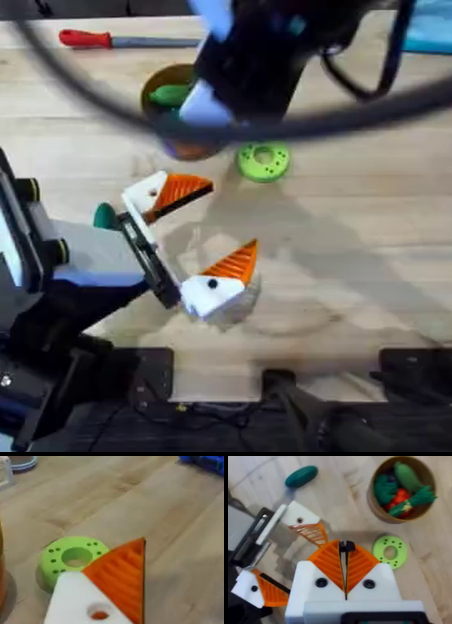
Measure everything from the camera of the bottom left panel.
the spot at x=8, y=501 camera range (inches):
20.5
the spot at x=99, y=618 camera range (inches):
5.4
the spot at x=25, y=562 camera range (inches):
16.1
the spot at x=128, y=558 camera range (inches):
6.6
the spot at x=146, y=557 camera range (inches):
16.6
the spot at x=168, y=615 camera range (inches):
13.7
